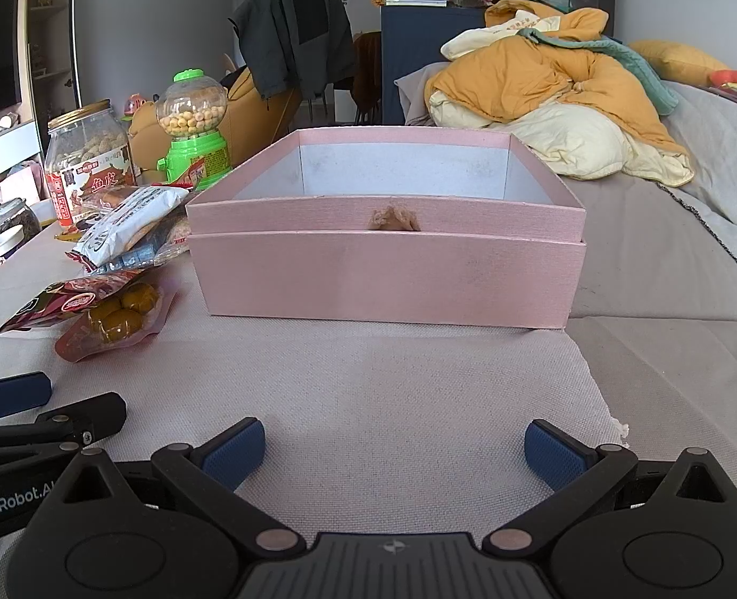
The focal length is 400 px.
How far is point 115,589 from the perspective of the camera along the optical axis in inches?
1.40

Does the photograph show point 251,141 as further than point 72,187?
Yes

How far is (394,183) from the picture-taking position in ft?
1.141

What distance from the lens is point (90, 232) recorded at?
0.266 meters

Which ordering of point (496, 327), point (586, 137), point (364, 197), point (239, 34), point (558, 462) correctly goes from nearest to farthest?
point (558, 462)
point (364, 197)
point (496, 327)
point (586, 137)
point (239, 34)

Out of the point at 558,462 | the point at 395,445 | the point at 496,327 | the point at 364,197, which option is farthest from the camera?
the point at 496,327

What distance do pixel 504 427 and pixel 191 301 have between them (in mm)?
191

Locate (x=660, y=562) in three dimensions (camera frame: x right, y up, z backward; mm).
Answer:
(43, -38, -37)

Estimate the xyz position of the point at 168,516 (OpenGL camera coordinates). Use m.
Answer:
(-0.035, -0.036, -0.055)

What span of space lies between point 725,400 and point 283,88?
4.693ft

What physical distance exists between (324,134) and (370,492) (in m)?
0.302

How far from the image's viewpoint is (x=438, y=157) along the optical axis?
332mm

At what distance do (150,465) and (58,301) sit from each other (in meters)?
0.141

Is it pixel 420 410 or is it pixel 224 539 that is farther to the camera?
pixel 420 410

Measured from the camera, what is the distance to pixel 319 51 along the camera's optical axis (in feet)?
3.996

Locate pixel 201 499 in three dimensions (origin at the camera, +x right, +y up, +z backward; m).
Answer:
(-0.032, -0.037, -0.064)

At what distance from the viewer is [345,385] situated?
0.168 metres

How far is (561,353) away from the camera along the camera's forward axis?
0.174 meters

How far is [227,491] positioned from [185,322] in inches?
6.52

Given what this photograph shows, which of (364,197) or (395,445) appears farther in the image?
(364,197)

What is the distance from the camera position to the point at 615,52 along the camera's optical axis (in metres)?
0.762

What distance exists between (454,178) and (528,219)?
191 millimetres

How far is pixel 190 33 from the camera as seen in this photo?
3.130 m
